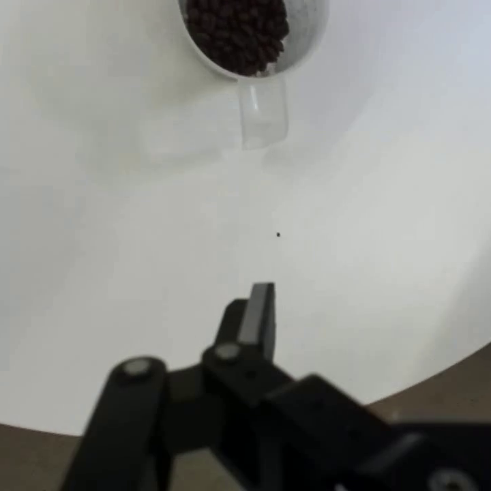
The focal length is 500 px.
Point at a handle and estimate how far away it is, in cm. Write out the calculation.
Location: (258, 91)
Edges: (241, 115), (286, 110)
Apparent size = sqrt((286 - 241)^2 + (115 - 110)^2) = 45 px
True size: about 3.3 cm
Distance = focal length * true size / apparent size = 500 * 3.3 / 45 = 36.7 cm
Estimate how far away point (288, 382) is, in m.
0.104
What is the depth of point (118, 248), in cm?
35.6
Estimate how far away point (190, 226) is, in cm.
36.6
